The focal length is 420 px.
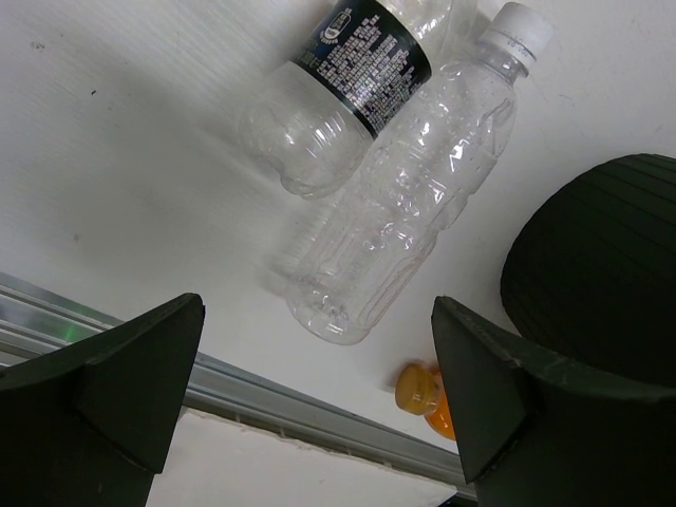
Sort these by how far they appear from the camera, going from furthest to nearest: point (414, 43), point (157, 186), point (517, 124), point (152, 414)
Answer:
point (517, 124) > point (157, 186) > point (414, 43) > point (152, 414)

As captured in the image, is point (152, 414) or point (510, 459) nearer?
point (510, 459)

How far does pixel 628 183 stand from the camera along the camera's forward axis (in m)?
0.286

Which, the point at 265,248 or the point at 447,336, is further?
the point at 265,248

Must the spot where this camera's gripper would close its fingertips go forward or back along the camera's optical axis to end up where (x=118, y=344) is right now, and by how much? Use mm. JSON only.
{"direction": "back", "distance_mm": 54}

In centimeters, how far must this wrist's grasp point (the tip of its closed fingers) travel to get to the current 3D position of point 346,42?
11.3

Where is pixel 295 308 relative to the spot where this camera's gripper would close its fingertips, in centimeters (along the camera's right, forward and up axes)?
(-1.8, 12.9, -1.8)

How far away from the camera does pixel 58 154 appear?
222 millimetres

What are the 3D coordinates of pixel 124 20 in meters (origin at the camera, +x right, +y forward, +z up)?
(-0.099, 0.197, 0.114)

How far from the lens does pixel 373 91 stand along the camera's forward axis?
183mm

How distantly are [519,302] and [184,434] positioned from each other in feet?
1.009

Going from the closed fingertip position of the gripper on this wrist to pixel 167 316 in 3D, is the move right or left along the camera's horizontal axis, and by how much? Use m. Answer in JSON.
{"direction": "left", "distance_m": 0.042}

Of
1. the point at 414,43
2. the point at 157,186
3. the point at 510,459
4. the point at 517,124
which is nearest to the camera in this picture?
the point at 510,459

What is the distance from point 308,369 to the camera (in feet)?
1.188

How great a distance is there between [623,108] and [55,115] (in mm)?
359

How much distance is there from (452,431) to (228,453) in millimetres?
210

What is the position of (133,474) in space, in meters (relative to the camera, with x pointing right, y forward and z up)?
(-0.048, 0.101, -0.053)

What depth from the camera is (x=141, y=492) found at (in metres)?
0.105

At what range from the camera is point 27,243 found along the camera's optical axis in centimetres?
24.5

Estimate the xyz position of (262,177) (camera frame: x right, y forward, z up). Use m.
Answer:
(-0.042, 0.257, 0.049)

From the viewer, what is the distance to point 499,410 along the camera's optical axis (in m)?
0.091

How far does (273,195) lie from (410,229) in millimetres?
90

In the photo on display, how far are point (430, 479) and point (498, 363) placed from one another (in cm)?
50.4

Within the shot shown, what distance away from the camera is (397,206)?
0.236 meters

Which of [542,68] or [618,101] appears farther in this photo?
[618,101]

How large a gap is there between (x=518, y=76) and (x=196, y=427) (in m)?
0.358

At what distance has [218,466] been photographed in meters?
0.401
